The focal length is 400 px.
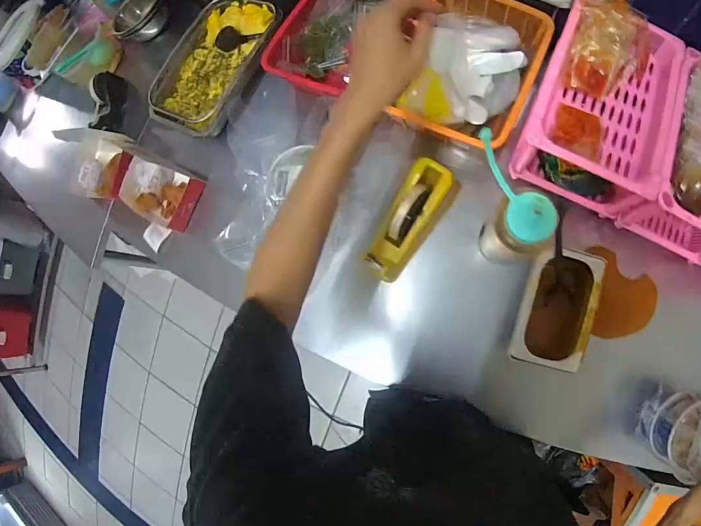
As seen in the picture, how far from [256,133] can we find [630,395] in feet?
2.802

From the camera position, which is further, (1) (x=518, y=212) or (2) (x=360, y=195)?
(2) (x=360, y=195)

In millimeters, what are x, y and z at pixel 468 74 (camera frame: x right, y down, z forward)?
(174, -297, 565)

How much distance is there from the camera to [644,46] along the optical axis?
423 mm

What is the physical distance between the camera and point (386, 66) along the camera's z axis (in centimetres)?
33.8

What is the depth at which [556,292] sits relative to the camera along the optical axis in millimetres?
566

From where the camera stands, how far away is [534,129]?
453mm

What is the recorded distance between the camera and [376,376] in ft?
2.220

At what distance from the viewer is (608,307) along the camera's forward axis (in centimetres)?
57.8

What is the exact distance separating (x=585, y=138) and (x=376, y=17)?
13.20 inches

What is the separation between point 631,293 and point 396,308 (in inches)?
15.95

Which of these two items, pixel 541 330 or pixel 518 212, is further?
pixel 541 330

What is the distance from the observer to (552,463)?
1.063 m

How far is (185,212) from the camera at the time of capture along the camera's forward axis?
0.735 meters

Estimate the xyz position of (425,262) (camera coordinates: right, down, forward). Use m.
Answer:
(0.121, -0.002, 0.647)

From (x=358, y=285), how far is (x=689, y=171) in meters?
0.548

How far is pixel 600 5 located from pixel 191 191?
0.772 meters

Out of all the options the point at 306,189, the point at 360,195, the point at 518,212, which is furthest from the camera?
the point at 360,195

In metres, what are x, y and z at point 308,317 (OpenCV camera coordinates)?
(-0.077, 0.096, 0.712)

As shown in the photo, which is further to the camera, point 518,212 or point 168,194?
point 168,194

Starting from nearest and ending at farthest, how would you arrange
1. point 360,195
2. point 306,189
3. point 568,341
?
point 306,189, point 568,341, point 360,195

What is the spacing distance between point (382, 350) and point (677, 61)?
2.251 feet

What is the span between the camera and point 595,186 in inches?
22.94
